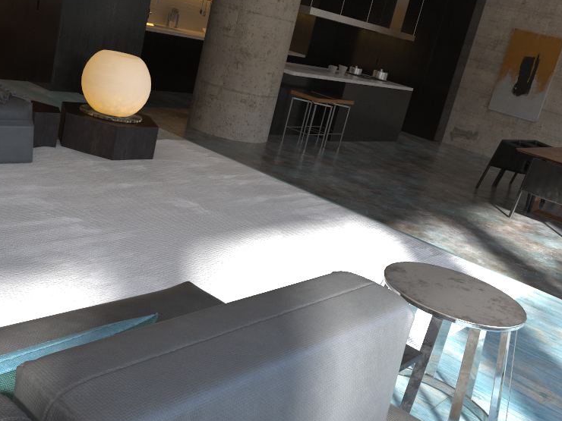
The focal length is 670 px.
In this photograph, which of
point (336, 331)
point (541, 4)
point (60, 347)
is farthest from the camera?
point (541, 4)

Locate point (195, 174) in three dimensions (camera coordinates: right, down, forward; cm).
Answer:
(-58, -24, 454)

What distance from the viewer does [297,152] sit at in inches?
339

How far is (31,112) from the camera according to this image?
3841mm

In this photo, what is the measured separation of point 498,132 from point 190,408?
1259 centimetres

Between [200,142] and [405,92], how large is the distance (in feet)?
15.8

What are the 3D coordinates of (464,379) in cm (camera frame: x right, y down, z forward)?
(52, 48, 193)

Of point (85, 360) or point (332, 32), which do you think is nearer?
point (85, 360)

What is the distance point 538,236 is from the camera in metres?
7.40

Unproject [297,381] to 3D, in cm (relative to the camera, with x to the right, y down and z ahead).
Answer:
(2, 26, 103)

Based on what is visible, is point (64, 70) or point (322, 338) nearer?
point (322, 338)

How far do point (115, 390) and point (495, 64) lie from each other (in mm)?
12789

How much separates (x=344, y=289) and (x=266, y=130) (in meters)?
7.49

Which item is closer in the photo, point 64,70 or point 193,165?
point 193,165

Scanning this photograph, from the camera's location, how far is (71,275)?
2.64 meters

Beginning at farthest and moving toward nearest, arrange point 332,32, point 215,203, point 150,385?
point 332,32 → point 215,203 → point 150,385

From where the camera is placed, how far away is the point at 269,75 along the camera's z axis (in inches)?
328

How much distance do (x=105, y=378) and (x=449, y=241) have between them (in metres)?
5.74

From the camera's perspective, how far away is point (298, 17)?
13522 millimetres

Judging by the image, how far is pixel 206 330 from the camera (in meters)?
1.02

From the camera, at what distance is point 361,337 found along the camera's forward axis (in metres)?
1.19

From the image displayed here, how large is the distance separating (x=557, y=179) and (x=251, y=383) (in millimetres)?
7473

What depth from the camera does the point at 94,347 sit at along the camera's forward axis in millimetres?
909
